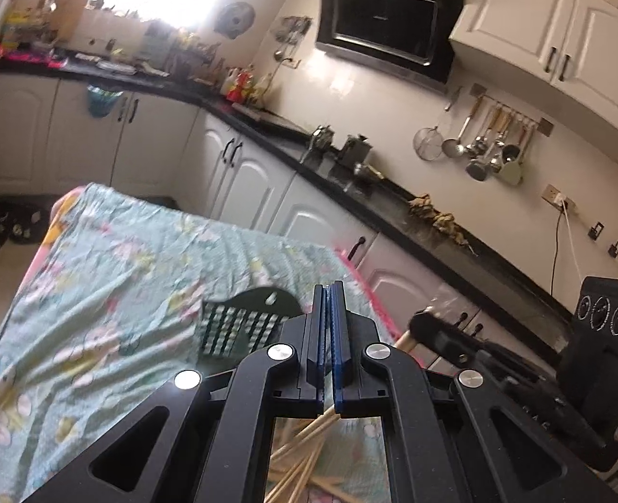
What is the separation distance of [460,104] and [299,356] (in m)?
1.456

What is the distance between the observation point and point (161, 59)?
1.440 m

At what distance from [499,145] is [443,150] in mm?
275

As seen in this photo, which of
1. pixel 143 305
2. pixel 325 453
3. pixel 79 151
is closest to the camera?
pixel 325 453

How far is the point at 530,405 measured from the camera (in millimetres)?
85

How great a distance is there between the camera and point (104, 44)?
1116 millimetres

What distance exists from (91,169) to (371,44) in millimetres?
1602

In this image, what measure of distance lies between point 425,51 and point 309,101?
80.0 cm

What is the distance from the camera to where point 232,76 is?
1.672 meters

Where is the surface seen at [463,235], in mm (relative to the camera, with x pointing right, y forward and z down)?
(677, 1169, -60)

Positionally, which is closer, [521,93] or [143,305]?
[143,305]

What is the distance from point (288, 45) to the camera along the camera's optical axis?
1.705 metres

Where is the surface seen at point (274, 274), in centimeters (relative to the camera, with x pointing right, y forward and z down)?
(-7.9, 66.7, 5.3)

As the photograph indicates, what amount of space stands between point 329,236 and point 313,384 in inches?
36.67

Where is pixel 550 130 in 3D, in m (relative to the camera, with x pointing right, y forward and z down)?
(1.069, 0.892, -0.511)

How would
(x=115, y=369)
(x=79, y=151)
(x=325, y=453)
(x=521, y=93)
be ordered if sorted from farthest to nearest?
(x=79, y=151)
(x=521, y=93)
(x=325, y=453)
(x=115, y=369)

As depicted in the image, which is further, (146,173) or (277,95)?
(277,95)

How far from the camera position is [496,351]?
17.3 centimetres

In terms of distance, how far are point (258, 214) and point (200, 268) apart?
66.8 cm

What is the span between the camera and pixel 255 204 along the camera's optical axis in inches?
47.75

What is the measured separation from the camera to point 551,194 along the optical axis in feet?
3.079

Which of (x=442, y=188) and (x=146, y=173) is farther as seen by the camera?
(x=146, y=173)

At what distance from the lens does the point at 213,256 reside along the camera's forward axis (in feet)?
2.038
